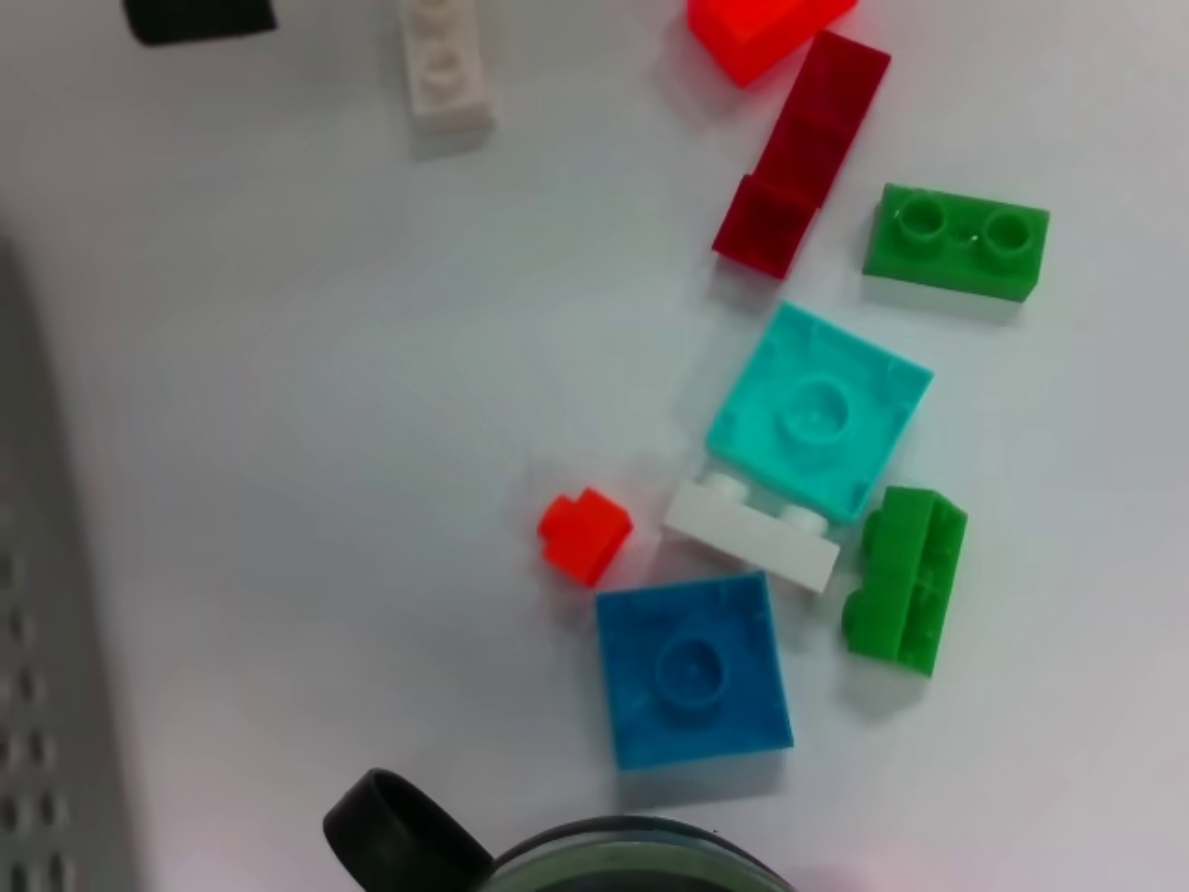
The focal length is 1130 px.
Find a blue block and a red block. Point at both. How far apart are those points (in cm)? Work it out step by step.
Blue block: pixel (692, 668), depth: about 20.6 cm
Red block: pixel (584, 530), depth: about 21.0 cm
Gap across the image: about 3.2 cm
Depth gap = 21.0 - 20.6 = 0.4 cm
Straight-line distance = sqrt(gap across the image^2 + depth gap^2) = sqrt(3.2^2 + 0.4^2) = 3.2 cm
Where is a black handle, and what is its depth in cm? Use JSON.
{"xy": [391, 835], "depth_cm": 17.7}
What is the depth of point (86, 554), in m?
0.22
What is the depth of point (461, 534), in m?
0.22
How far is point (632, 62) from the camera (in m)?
0.24
